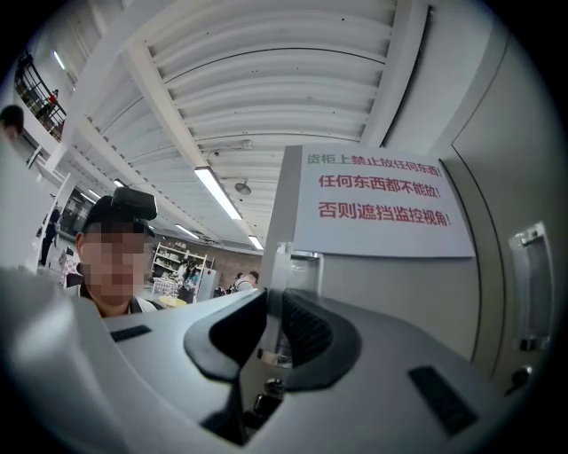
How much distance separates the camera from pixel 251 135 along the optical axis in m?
1.207

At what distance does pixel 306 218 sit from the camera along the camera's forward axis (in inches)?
5.01

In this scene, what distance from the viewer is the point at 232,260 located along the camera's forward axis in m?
4.796

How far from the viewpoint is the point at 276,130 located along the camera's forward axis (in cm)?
113.8

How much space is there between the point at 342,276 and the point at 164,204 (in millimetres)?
4036

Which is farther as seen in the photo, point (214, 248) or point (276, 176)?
point (214, 248)

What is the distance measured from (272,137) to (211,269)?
482.3cm

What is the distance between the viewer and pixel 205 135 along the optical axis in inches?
48.01

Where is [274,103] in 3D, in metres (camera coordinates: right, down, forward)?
(-0.041, -1.033, 0.897)

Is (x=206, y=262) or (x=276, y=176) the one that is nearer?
(x=276, y=176)

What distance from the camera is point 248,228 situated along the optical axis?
3.577m

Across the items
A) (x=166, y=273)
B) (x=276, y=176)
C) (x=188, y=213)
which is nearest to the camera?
(x=276, y=176)

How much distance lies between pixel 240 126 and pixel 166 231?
17.833 ft

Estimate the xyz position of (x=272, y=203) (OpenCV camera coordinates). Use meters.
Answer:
(-0.134, -0.401, 2.342)

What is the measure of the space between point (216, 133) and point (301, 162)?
1.572 meters

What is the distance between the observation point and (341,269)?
108 millimetres

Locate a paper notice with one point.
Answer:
(377, 200)

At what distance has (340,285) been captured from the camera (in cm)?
10.4
